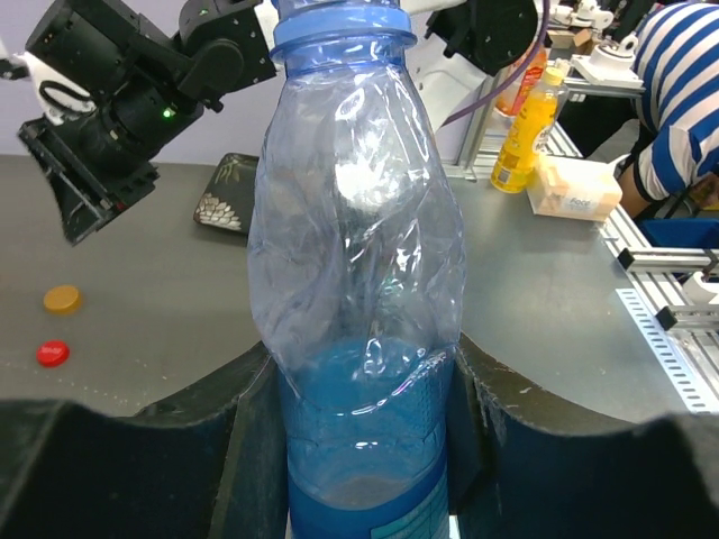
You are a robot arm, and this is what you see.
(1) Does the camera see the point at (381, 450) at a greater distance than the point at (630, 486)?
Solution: Yes
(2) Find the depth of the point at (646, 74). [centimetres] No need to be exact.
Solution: 121
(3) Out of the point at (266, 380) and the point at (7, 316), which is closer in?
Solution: point at (266, 380)
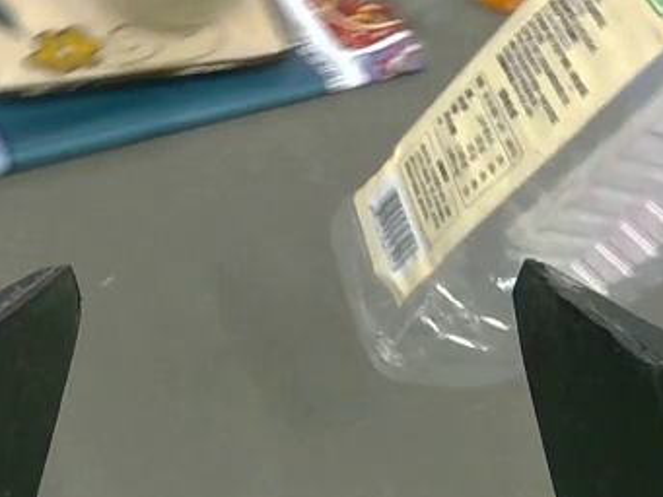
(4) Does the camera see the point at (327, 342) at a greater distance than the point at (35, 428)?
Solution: Yes
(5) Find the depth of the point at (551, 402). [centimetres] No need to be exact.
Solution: 13
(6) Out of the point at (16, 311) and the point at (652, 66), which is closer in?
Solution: point at (16, 311)
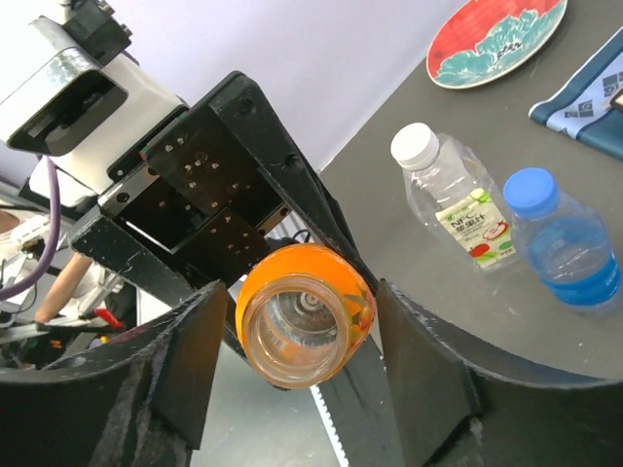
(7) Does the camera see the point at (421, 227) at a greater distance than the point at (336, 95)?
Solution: No
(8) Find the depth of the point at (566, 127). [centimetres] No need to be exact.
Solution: 47
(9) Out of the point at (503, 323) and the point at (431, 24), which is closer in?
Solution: point at (503, 323)
